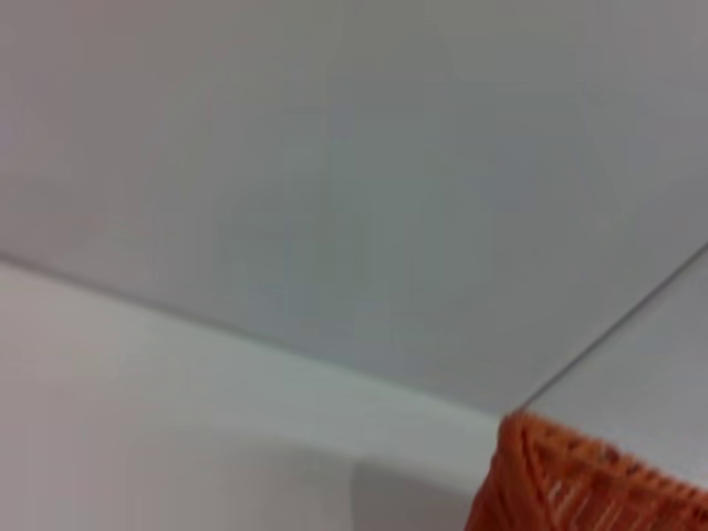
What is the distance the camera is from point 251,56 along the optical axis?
25.9cm

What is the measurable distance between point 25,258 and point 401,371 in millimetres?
223

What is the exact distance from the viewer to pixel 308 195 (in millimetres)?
312

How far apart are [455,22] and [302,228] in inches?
4.59

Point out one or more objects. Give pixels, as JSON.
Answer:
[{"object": "basket", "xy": [586, 487]}]

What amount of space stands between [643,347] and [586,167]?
0.178 meters

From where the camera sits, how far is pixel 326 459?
13.67 inches

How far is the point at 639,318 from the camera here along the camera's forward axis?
1.417 ft

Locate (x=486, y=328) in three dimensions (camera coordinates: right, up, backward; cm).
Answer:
(8.4, -3.6, -40.8)

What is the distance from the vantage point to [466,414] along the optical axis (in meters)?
0.460

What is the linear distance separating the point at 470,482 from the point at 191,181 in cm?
24.8

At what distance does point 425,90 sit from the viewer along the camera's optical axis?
0.935 ft

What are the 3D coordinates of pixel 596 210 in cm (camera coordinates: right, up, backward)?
(13.2, 3.0, -35.7)

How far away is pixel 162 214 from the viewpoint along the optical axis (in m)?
0.304

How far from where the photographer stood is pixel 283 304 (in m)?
0.360

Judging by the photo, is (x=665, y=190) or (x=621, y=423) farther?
(x=621, y=423)

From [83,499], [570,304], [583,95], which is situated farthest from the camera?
[570,304]

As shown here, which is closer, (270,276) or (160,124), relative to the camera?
(160,124)
